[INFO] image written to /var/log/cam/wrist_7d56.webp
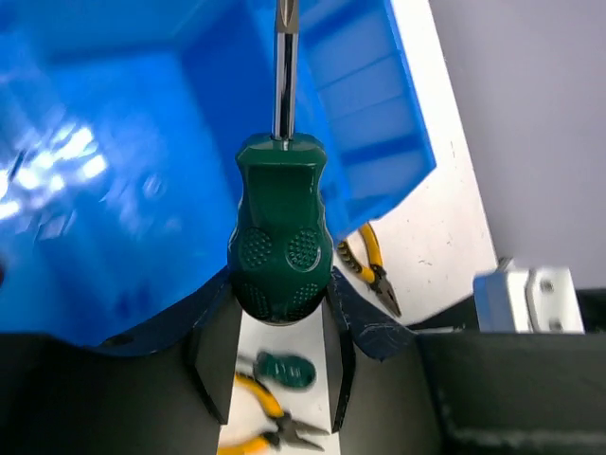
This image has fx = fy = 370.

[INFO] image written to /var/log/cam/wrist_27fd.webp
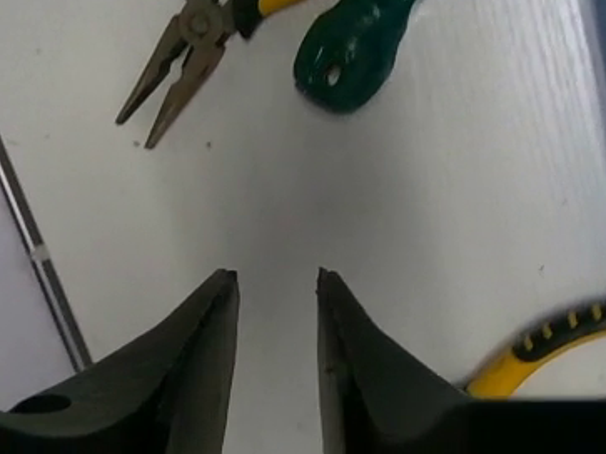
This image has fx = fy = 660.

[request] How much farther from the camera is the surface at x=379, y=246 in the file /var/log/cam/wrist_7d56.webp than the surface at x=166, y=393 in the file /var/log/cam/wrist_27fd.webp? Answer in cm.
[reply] 40.1cm
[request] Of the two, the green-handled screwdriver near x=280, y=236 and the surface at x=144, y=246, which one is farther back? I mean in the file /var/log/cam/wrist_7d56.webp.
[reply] the surface at x=144, y=246
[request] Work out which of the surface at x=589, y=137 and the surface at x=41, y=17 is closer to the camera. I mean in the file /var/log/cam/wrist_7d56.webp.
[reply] the surface at x=41, y=17
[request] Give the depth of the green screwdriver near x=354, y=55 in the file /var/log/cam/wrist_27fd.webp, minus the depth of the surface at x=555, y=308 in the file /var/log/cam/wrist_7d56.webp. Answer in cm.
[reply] 4.7cm
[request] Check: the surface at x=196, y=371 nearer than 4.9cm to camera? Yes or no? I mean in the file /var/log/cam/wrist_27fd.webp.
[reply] no
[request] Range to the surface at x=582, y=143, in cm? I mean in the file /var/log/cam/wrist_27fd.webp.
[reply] approx. 24.9cm
